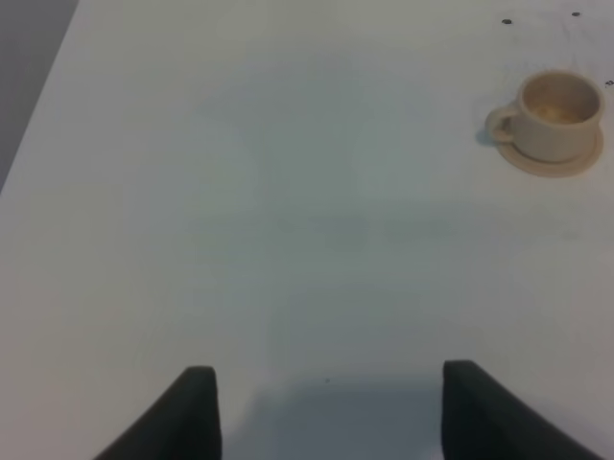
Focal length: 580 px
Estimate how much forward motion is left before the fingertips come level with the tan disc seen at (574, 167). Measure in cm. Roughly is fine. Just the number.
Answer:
26
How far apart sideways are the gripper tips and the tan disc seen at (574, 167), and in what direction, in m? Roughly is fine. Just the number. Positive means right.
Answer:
0.17
